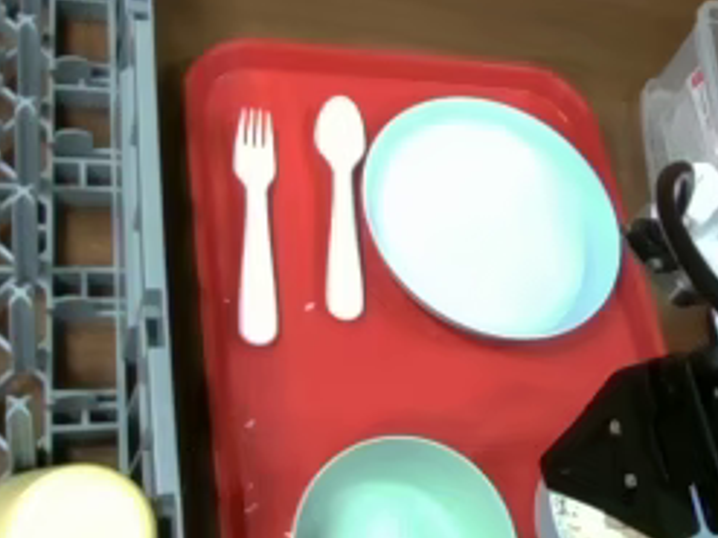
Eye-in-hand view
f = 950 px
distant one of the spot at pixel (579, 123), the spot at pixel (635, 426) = spot at pixel (579, 123)
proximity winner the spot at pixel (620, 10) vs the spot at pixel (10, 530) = spot at pixel (10, 530)
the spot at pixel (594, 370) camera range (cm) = 60
